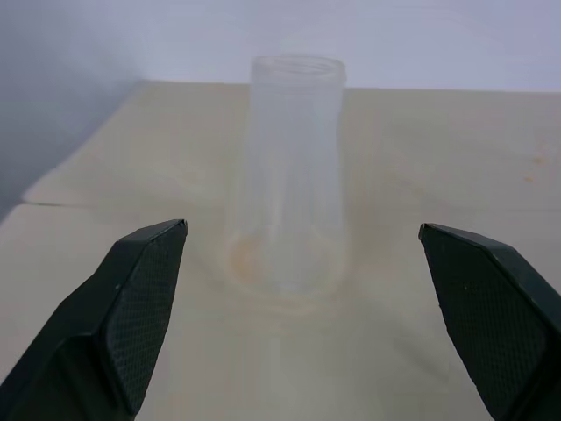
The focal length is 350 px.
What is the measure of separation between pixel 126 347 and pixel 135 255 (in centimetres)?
1.7

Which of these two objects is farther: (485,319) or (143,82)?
(143,82)

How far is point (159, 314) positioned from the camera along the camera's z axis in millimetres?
78

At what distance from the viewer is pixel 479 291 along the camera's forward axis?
7.3 centimetres

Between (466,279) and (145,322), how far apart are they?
71 mm

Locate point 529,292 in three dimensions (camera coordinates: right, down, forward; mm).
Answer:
(45, 15, 62)

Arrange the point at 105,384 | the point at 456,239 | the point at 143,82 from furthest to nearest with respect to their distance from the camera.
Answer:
1. the point at 143,82
2. the point at 456,239
3. the point at 105,384

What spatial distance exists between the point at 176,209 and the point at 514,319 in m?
0.267

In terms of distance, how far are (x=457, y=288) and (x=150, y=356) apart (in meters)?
0.071

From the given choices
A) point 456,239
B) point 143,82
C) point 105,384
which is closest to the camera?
point 105,384

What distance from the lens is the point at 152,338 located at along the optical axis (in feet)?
0.241

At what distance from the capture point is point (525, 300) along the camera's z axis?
61 millimetres

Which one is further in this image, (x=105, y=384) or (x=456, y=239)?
(x=456, y=239)

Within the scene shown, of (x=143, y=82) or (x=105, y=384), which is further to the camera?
(x=143, y=82)

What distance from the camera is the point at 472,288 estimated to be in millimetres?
76

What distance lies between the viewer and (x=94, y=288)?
0.062 m

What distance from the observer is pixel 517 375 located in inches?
2.47

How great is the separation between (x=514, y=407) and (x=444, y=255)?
3.6cm

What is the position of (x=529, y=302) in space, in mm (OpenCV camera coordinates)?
(44, 16, 60)

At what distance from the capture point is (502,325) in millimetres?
66

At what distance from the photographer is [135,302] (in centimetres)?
6.6

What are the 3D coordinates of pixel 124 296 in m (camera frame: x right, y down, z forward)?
(-0.028, 0.015, 0.061)

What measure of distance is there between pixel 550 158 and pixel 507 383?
43.4 cm
